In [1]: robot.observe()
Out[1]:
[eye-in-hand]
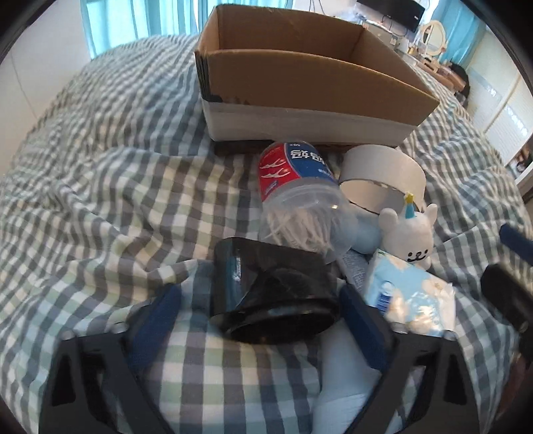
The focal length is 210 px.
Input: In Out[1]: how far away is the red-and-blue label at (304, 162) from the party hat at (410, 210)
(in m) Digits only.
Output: 0.078
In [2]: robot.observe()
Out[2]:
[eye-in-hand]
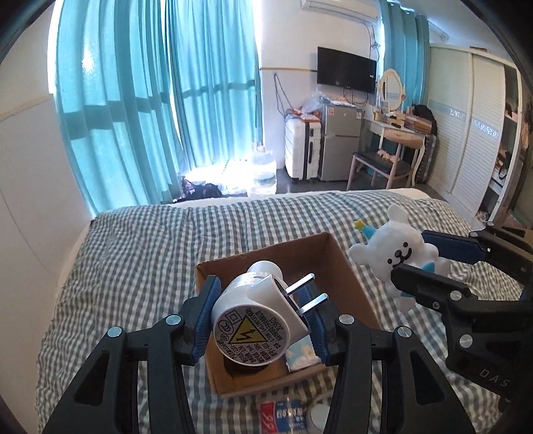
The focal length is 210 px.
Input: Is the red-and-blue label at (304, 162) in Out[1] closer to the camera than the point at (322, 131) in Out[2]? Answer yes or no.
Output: Yes
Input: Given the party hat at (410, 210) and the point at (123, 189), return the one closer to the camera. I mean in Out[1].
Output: party hat at (410, 210)
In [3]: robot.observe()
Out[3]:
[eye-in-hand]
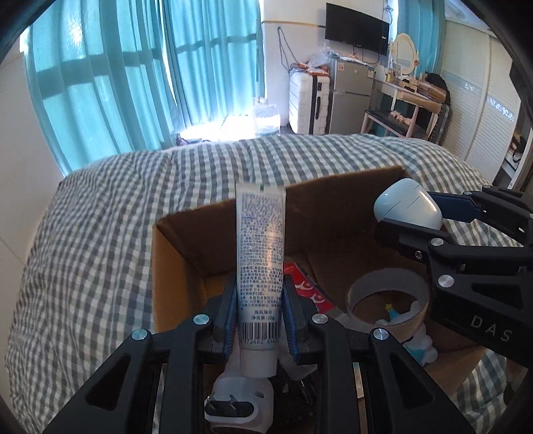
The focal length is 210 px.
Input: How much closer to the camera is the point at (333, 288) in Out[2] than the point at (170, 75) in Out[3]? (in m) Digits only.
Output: 1.092
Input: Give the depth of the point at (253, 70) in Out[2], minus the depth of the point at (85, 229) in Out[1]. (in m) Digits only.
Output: 1.557
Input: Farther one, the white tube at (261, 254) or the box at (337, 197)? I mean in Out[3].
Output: box
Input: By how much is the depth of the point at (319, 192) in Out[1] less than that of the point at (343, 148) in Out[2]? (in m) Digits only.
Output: 1.665
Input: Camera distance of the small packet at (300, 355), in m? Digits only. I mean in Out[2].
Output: 0.264
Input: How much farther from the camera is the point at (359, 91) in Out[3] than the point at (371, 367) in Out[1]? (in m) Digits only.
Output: 1.281
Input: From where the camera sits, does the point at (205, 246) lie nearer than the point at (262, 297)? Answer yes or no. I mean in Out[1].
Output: No
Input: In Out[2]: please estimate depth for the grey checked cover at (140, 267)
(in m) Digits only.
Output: 0.398
